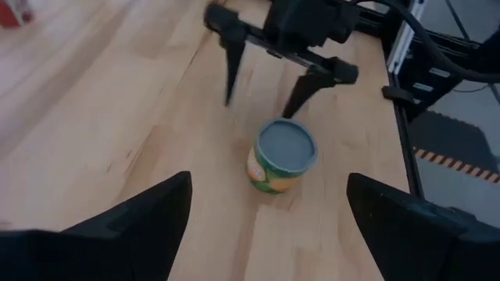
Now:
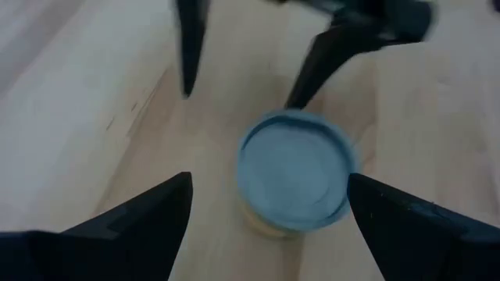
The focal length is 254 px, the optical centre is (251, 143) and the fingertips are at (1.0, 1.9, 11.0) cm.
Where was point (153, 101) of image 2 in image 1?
[144, 151]
